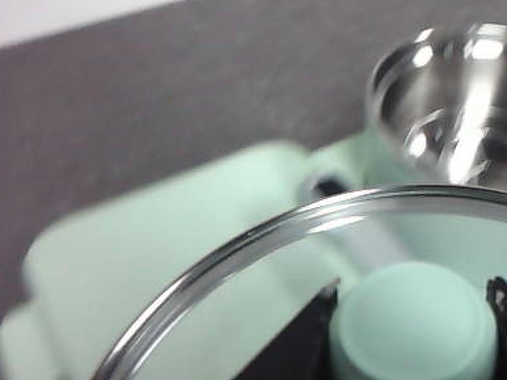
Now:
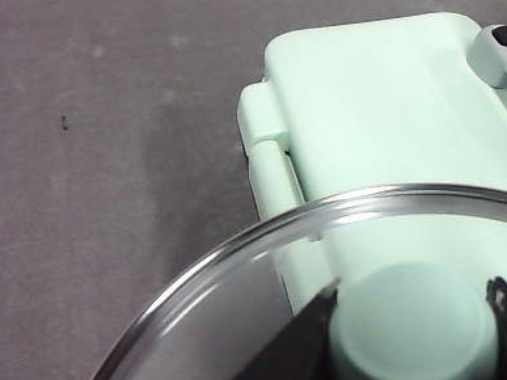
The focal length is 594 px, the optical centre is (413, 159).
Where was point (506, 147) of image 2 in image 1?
hidden
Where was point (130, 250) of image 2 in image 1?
out of view
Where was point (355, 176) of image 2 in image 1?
out of view
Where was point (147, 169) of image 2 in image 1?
out of view
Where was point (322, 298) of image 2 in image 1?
on the gripper
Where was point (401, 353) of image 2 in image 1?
moved
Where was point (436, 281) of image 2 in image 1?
moved
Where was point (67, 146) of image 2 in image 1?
out of view
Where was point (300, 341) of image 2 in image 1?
on the gripper
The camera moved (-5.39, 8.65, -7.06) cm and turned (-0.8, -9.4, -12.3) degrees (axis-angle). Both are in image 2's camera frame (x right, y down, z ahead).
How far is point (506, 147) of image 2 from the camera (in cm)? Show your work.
Same point in image 1: hidden, so can't triangulate
Depth ≈ 37.0 cm
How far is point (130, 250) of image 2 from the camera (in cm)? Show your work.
Same point in image 1: out of view, so can't triangulate
Depth ≈ 38.7 cm
